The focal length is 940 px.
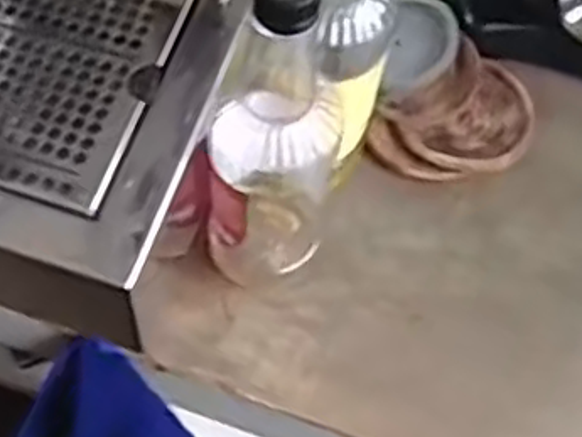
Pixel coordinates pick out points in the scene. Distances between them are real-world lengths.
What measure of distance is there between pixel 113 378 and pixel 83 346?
37mm

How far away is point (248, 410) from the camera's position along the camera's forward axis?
621mm

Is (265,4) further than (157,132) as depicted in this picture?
No

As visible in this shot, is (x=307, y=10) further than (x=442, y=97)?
No

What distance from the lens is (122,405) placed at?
0.670m

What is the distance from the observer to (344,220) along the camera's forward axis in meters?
0.666

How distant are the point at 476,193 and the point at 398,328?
4.69 inches

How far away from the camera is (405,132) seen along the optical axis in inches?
27.02

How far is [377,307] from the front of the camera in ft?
2.108

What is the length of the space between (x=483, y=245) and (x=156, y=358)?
23.8 cm

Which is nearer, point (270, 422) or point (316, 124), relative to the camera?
point (316, 124)

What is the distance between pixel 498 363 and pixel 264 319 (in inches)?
6.01

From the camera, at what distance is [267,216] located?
0.652 metres

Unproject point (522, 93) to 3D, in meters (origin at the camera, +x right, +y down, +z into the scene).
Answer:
(0.167, -0.091, 0.708)

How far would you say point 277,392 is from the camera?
615mm

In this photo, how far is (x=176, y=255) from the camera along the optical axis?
0.631m

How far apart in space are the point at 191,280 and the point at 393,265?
0.139m

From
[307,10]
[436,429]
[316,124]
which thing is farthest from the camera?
[436,429]

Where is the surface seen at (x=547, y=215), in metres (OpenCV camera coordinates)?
(0.177, -0.003, 0.682)

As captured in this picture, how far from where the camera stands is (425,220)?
2.214ft

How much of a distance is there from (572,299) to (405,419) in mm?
142

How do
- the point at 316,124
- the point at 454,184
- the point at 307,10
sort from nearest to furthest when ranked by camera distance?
the point at 307,10 < the point at 316,124 < the point at 454,184

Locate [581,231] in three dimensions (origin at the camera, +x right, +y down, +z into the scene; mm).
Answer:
(198, 9, 678)
